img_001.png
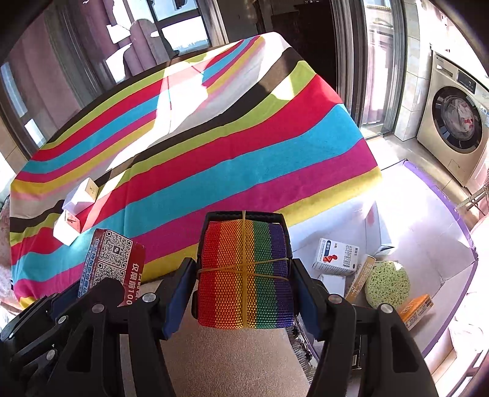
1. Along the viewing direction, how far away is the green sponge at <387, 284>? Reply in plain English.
0.193 m or so.
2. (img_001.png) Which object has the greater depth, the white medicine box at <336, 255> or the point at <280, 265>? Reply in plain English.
The white medicine box at <336, 255> is the farther one.
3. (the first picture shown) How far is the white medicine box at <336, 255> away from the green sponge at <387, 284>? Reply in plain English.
They're about 0.095 m apart.
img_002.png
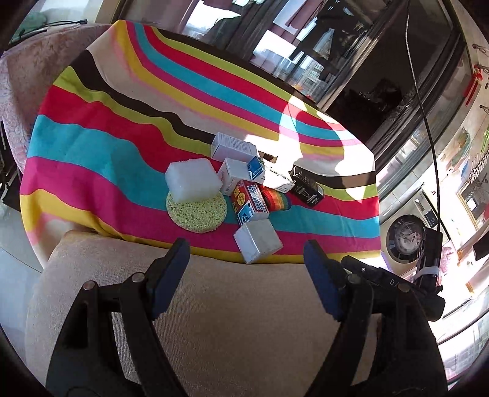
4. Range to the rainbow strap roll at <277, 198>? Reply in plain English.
I'd estimate 0.277 m.
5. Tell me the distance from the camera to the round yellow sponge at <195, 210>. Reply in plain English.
Close to 0.211 m.
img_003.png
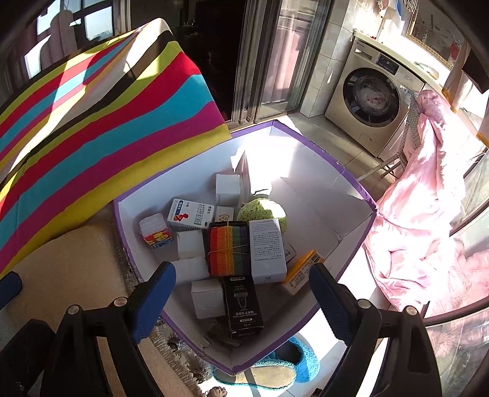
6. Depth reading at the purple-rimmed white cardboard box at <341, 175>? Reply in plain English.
Looks like 0.272 m.
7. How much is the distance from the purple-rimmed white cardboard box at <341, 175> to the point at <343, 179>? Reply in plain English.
Best guess: 0.008 m.
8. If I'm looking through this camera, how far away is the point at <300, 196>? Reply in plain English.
About 0.362 m from the camera.
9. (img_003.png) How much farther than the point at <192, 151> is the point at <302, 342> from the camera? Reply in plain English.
0.337 m.
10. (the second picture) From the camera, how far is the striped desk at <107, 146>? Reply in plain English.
Looks like 0.160 m.
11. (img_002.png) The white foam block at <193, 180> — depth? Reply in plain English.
Approximately 0.204 m.
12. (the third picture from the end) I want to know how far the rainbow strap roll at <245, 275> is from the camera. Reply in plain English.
Around 0.095 m.
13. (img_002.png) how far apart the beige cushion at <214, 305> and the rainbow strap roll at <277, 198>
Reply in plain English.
It comes to 0.174 m.
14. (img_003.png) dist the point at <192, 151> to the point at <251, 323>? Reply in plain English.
Around 0.210 m.
